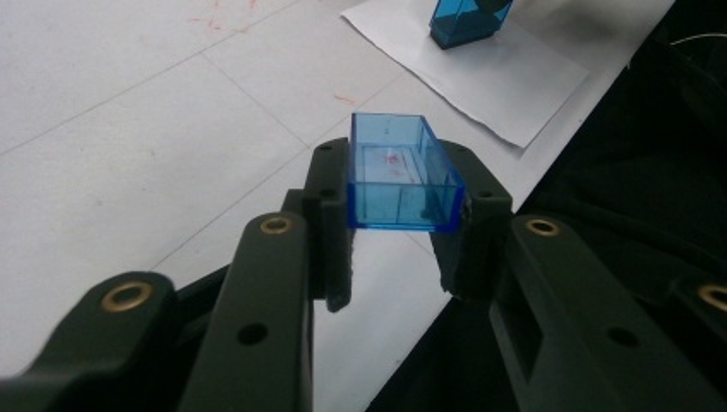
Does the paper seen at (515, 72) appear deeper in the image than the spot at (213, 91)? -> yes
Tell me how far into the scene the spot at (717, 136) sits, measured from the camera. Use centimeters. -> 24.8 centimeters
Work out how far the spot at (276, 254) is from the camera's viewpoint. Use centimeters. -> 7.0 centimeters
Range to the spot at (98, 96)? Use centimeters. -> 19.6 centimeters
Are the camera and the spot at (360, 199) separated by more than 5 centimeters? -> yes
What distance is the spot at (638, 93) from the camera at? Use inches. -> 11.6 inches
